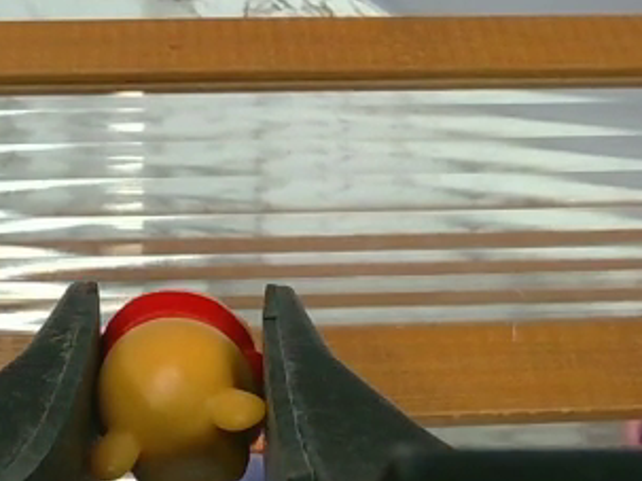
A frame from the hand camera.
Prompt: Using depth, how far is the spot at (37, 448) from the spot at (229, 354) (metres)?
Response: Straight line: 0.043m.

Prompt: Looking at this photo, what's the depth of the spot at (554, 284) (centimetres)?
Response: I'd say 19.4cm.

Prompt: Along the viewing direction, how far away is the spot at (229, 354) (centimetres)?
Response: Somewhere near 11.8cm.

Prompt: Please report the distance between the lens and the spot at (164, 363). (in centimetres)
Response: Depth: 11.2cm.

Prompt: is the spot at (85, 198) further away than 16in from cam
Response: no

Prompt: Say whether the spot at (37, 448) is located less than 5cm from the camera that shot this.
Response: no

